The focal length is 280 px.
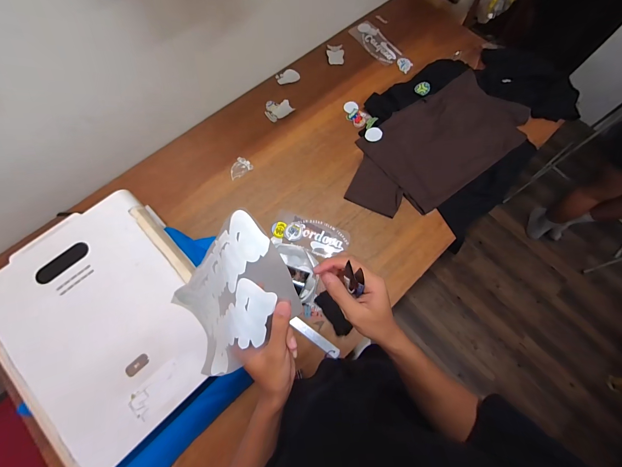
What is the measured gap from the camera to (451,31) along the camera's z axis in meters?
1.20

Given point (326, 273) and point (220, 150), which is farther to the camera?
point (220, 150)

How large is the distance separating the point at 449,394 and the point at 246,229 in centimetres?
35.8

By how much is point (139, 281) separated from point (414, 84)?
112.5 centimetres

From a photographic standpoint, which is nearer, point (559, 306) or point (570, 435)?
point (570, 435)

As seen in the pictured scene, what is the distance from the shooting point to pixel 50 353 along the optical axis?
587 mm

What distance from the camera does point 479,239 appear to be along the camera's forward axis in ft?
5.65

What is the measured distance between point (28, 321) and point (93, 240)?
202 mm

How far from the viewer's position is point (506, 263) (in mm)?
1688

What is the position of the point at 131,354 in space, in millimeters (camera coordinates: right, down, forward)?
(-378, 254, 595)

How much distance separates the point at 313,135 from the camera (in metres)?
1.02

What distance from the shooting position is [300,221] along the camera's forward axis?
0.89 metres

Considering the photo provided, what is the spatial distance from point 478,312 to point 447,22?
149.3 centimetres

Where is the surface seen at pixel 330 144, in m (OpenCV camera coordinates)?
(0.067, -0.316, 0.998)

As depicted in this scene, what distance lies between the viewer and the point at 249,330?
1.066 feet

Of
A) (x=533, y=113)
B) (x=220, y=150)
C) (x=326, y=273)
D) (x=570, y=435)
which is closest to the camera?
(x=326, y=273)

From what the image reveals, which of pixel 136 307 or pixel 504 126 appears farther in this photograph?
pixel 504 126

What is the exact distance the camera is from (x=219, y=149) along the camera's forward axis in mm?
971

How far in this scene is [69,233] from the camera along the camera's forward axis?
67.5 cm

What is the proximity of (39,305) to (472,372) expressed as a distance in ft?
5.83

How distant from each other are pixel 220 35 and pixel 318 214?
26.13 inches

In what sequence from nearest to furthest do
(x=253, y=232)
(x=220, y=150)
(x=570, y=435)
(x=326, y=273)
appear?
(x=253, y=232) → (x=326, y=273) → (x=220, y=150) → (x=570, y=435)

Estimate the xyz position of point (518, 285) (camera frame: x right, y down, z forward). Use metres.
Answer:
(1.226, 0.307, 1.670)
